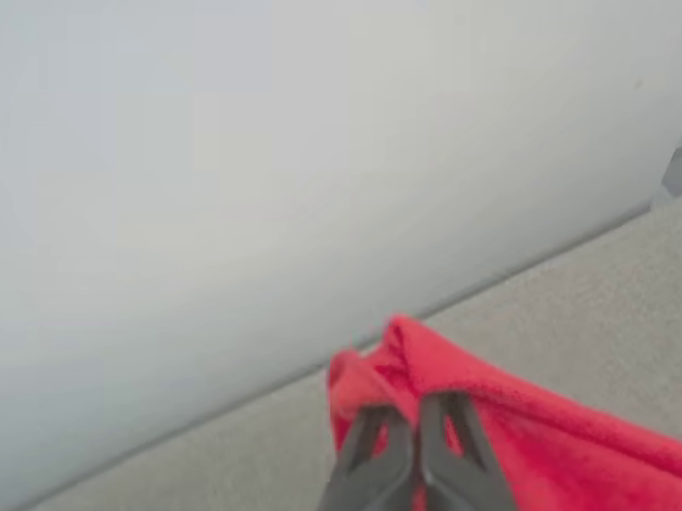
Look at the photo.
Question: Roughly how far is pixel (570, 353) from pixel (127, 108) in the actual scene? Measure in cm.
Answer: Somewhere around 26.0 cm.

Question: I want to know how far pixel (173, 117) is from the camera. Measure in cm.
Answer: Estimated at 34.4 cm.

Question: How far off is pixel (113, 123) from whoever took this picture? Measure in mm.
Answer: About 328 mm.

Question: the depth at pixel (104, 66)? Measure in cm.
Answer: That's 31.3 cm.

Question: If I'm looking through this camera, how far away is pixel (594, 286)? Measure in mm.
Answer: Its depth is about 328 mm.

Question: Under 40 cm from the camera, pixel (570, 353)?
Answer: yes

